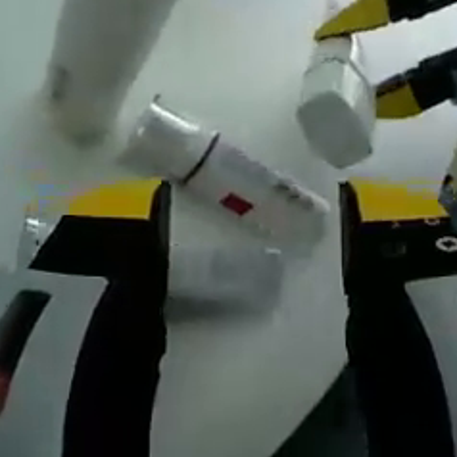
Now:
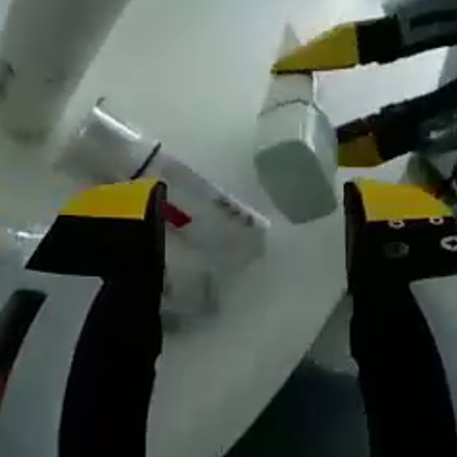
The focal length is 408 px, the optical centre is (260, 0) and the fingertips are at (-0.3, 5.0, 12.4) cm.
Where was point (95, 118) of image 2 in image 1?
[152, 114]
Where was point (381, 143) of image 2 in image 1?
[418, 92]
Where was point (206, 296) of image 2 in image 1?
[270, 281]
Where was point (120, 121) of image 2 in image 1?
[177, 116]
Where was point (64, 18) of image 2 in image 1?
[115, 20]
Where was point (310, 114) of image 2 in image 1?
[349, 74]
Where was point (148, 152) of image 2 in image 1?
[207, 143]
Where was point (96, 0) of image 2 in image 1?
[146, 0]
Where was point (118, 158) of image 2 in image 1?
[175, 152]
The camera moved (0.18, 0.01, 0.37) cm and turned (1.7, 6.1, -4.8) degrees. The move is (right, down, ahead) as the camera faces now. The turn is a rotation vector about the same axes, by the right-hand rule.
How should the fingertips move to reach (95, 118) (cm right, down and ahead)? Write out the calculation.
In image 1: (152, 114)
Lens distortion: too large to triangulate
Depth ≈ 19.3 cm
Right of the camera ≈ -8.6 cm
Down from the camera ≈ 6.1 cm
Offset = (right, down, depth) - fingertips = (-8.6, 6.1, 19.3) - (-0.3, 5.0, 12.4) = (-8.3, 1.1, 6.9) cm
Between the fingers? no
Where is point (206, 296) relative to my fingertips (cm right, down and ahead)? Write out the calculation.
In image 1: (270, 281)
Lens distortion: too large to triangulate
Depth ≈ 14.9 cm
Right of the camera ≈ -2.5 cm
Down from the camera ≈ 13.5 cm
Offset = (right, down, depth) - fingertips = (-2.5, 13.5, 14.9) - (-0.3, 5.0, 12.4) = (-2.2, 8.5, 2.5) cm
Between the fingers? no
